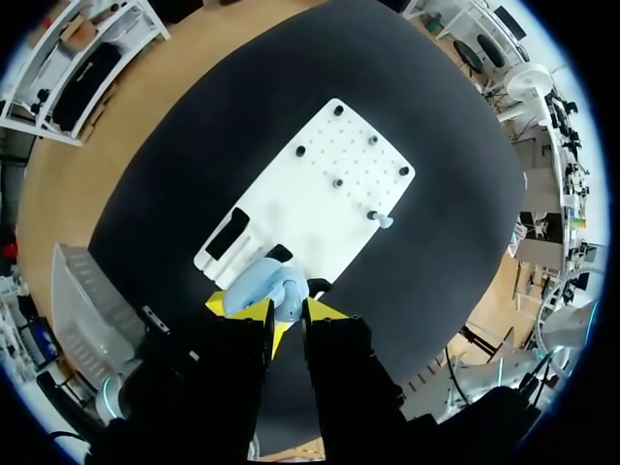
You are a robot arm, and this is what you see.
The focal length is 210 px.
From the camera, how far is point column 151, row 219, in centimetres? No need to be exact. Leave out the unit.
24
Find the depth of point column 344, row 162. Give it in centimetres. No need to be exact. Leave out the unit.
25
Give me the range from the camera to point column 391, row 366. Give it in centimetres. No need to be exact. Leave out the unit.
28
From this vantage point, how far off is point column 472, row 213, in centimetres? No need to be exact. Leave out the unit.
27
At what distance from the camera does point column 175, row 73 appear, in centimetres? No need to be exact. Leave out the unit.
23
